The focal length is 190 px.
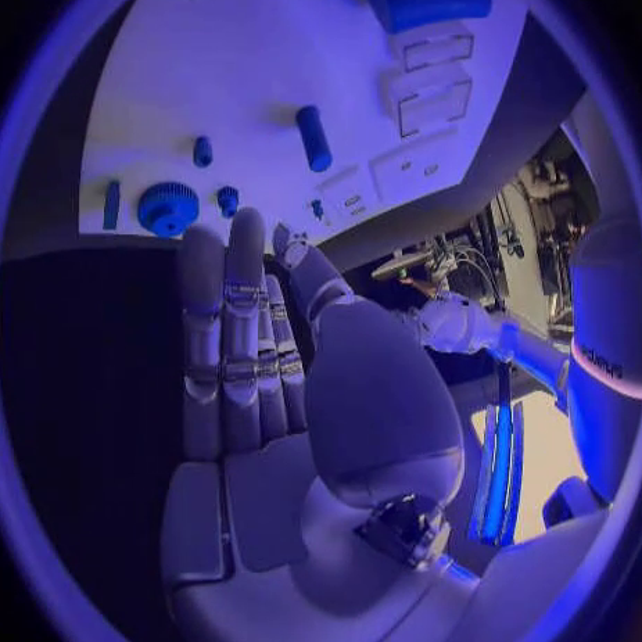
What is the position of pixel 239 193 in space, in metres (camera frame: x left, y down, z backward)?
(0.082, -0.104, -0.164)

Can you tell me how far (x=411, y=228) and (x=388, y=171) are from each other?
284 mm

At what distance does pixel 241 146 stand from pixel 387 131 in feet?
0.428

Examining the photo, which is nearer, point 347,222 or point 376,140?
point 376,140

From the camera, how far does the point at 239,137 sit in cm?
10.1

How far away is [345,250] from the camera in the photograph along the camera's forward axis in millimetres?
476

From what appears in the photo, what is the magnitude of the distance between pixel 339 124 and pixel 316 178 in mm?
67

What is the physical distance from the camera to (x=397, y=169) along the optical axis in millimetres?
198

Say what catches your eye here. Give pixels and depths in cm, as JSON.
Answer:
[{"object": "round blue gear", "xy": [168, 207], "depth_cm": 12.1}, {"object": "short blue cylinder", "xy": [314, 137], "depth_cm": 9.9}]

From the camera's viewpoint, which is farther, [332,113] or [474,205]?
[474,205]

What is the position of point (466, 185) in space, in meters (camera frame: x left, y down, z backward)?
(-0.280, -0.211, -0.262)

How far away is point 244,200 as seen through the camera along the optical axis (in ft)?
0.591

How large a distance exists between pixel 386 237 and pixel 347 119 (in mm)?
379

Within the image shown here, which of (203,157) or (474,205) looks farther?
(474,205)

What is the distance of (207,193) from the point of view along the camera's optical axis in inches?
5.83

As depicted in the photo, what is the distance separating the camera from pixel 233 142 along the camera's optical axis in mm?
102

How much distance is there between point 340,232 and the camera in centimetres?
35.9

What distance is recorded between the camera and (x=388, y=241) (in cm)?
50.9
